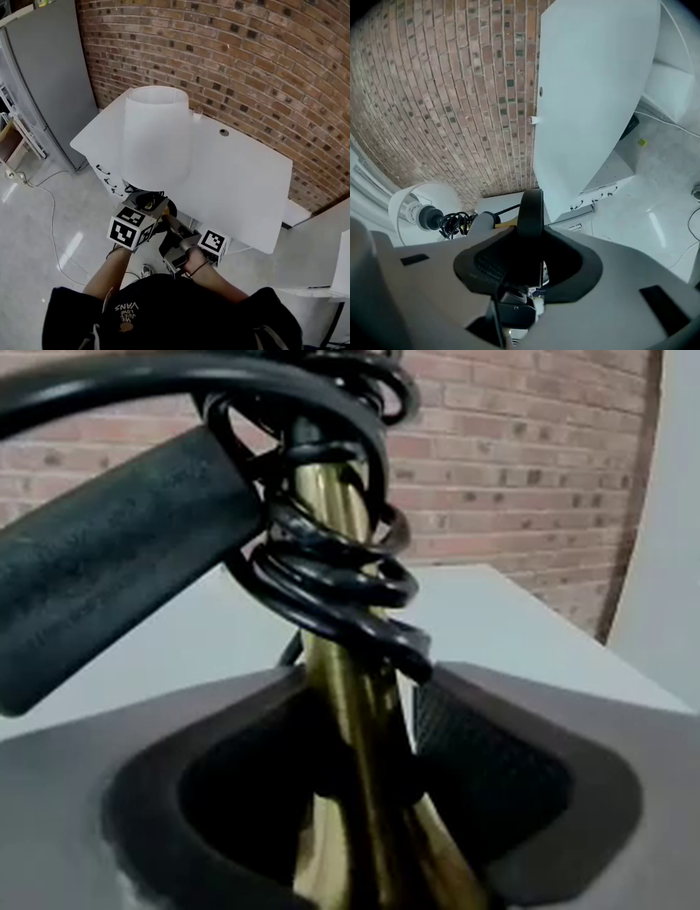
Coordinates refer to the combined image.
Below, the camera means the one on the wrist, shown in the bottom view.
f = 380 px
> How much distance separates the camera from the surface at (550, 398), in millimetres? No need to be exact. Answer in JSON.
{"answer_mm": 754}
> How much distance separates the camera from the surface at (424, 509), in millimetres? No need to be exact. Answer in JSON.
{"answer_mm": 832}
> How much distance separates the camera from the surface at (620, 549), in millimetres? No need to be exact. Answer in JSON.
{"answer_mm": 1090}
> How much distance separates the camera from the surface at (653, 687), in millimetres? No need to be exact. Answer in JSON.
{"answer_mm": 543}
